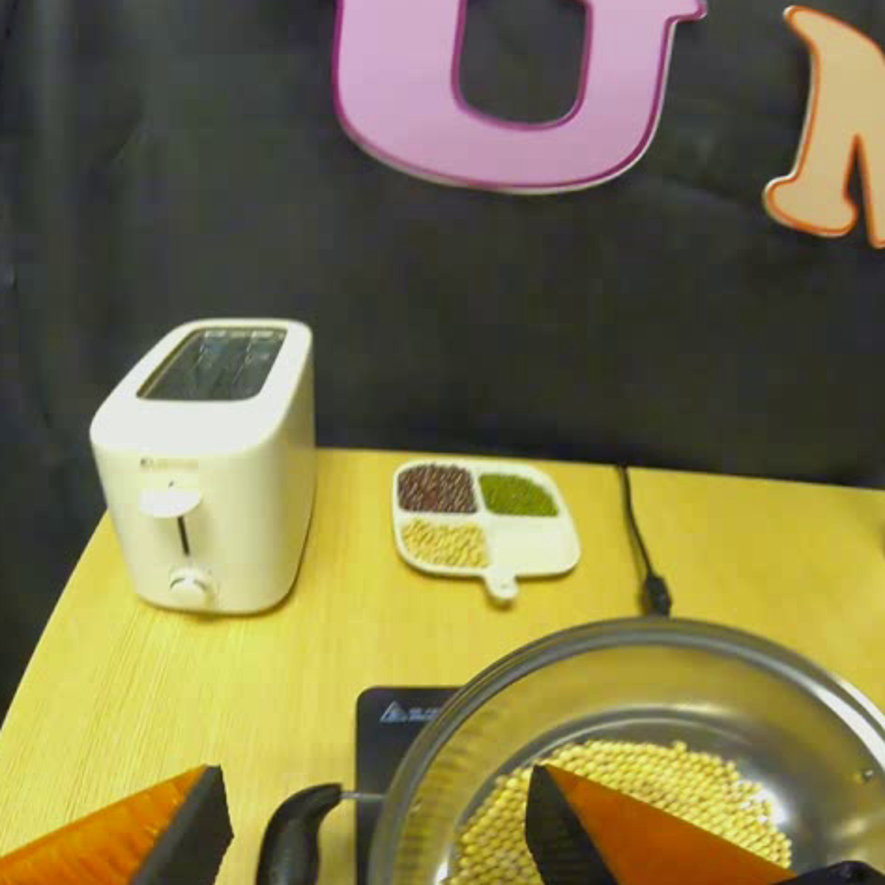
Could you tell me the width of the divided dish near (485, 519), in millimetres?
Close to 158 millimetres.
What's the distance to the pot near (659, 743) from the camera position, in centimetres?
Around 25.4 centimetres.
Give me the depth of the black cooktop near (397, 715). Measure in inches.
Roughly 12.1 inches from the viewpoint.
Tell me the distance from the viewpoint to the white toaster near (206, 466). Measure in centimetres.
Its depth is about 33.1 centimetres.
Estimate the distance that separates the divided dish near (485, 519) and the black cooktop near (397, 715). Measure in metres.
It comes to 0.242 metres.
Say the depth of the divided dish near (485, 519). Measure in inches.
Somewhere near 19.7 inches.
